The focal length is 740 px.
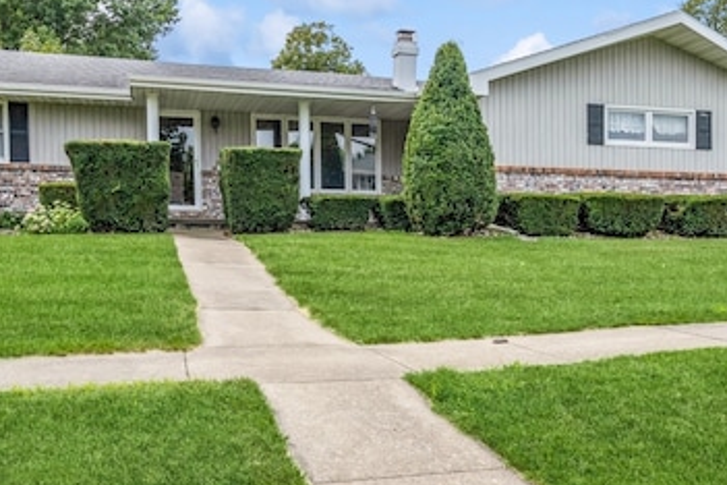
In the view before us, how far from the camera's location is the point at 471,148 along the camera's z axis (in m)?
13.3

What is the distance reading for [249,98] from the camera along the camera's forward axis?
1535 centimetres

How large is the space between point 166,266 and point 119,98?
7738mm

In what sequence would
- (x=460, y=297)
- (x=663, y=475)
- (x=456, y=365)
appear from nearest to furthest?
(x=663, y=475), (x=456, y=365), (x=460, y=297)

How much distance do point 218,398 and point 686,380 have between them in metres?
2.98

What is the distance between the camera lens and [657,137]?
1741 centimetres

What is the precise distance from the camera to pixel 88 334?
5.89m

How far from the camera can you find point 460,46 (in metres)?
14.0

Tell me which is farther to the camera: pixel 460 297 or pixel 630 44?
pixel 630 44

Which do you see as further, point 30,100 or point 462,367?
point 30,100

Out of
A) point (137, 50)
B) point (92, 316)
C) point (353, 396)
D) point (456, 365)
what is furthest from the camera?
point (137, 50)

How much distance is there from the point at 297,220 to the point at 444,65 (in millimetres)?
4184

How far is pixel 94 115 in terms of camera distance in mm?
16046

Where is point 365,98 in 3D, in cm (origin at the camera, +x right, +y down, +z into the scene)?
(3, -300, 1559)

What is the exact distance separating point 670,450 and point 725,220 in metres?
12.3

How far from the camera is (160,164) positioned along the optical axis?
12.2 metres

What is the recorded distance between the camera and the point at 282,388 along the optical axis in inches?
181

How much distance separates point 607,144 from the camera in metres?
17.0

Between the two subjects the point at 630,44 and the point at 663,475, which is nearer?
the point at 663,475

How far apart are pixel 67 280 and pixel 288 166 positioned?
558 centimetres

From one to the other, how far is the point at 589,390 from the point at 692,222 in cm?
1128

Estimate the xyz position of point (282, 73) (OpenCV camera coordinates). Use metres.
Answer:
(-2.02, -4.18, 18.40)

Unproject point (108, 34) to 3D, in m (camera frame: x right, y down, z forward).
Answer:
(-11.01, -8.97, 31.71)
